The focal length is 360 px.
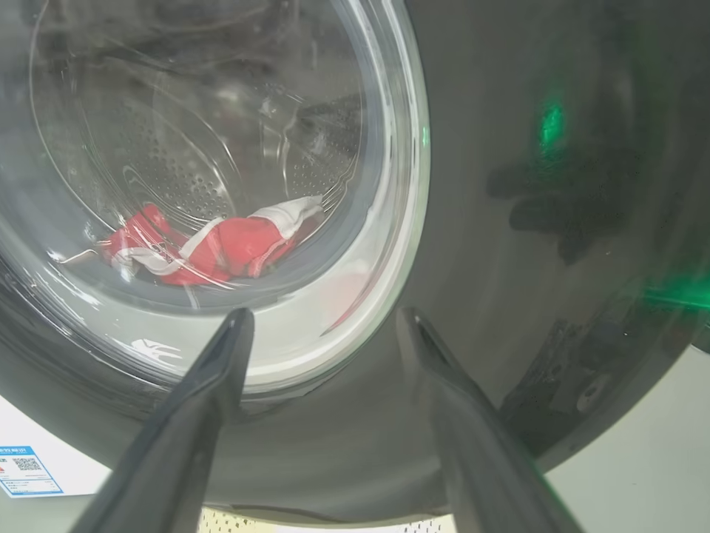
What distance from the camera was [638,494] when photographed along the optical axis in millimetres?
507

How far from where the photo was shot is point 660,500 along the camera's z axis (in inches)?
19.80

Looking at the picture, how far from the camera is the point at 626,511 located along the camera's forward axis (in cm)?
48.7

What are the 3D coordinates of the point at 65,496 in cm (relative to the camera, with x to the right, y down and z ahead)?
(-38.4, 30.8, 44.3)

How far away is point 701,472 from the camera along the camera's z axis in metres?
0.538

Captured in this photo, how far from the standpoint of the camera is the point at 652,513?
1.597 ft

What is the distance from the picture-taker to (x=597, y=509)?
1.601 feet

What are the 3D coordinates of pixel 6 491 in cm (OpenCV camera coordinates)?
(-44.3, 29.0, 41.0)

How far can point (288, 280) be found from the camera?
32.7cm

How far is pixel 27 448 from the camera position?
37.3cm

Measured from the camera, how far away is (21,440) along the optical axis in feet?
1.193
